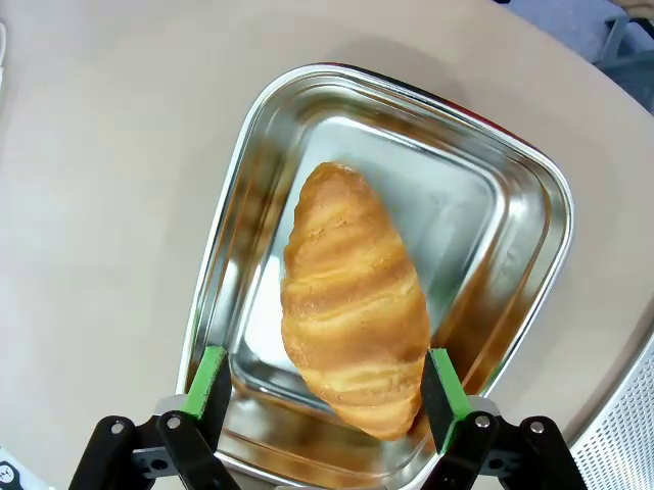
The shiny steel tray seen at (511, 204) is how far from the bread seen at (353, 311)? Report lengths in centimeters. Best guess: 9.2 cm.
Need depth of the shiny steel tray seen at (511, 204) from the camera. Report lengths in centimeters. Depth: 16.2 cm.
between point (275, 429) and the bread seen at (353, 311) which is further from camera Point (275, 429), it's more distant.
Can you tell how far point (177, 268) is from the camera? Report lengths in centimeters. I'd say 19.9 cm.
